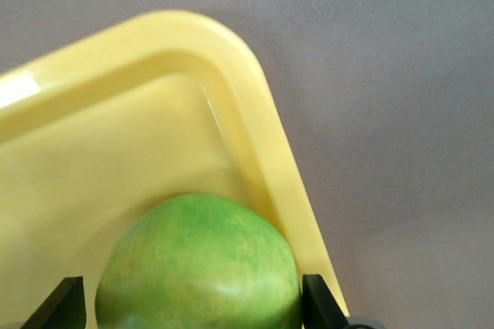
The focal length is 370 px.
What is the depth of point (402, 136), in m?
0.184
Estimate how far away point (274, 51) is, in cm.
17.1
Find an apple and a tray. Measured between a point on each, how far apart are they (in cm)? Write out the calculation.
Apple: at (198, 298), depth ≈ 11.9 cm
Tray: at (38, 163), depth ≈ 17.2 cm
Offset in the image plane ≈ 8.8 cm
Depth offset = 17.2 - 11.9 = 5.3 cm
Straight-line distance = √(offset in the image plane² + depth offset²) = √(8.8² + 5.3²) = 10.3 cm
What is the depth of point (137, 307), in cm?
12.2
